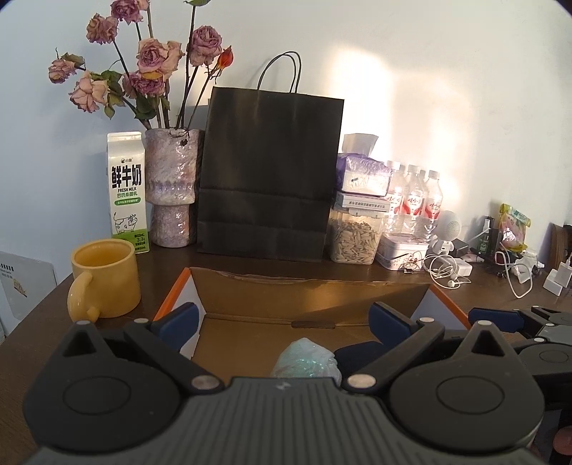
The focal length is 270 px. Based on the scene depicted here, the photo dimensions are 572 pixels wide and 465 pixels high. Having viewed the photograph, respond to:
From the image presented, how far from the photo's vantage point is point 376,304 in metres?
0.130

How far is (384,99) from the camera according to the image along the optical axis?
21.22 inches

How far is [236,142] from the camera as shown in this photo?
1.525 feet

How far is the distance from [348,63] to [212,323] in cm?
59.3

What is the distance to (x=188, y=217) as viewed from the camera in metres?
0.520

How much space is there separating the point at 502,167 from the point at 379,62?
1.685 feet

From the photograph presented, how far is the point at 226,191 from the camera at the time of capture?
1.603 ft

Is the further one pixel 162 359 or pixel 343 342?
pixel 343 342

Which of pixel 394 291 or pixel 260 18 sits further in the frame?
pixel 260 18

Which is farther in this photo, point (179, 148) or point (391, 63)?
point (391, 63)

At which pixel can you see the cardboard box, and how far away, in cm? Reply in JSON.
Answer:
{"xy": [311, 297], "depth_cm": 32.4}

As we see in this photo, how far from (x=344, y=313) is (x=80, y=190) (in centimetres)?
69.9

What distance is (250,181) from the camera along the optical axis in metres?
0.486

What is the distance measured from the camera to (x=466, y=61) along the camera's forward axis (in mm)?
500

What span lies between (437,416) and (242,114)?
19.76 inches

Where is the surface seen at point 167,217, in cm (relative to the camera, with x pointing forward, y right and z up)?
(49.6, -23.2, 4.2)

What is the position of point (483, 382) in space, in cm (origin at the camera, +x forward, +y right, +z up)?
(4.7, 5.2, -3.7)

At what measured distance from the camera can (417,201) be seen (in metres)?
0.588
